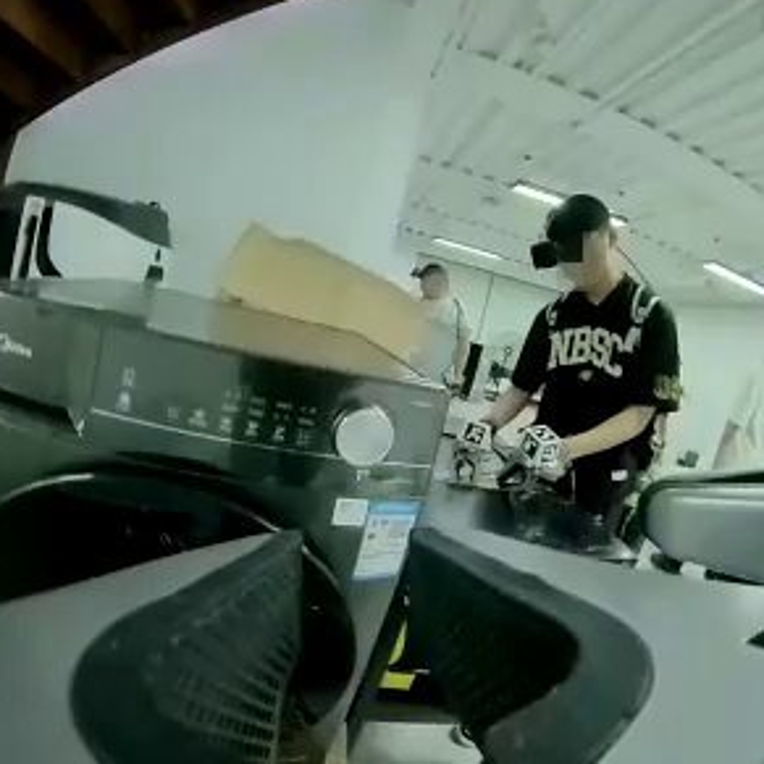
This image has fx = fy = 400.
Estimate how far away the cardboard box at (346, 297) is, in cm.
107.9
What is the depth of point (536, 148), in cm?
295.6
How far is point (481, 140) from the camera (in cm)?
314.1
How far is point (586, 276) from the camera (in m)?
0.944
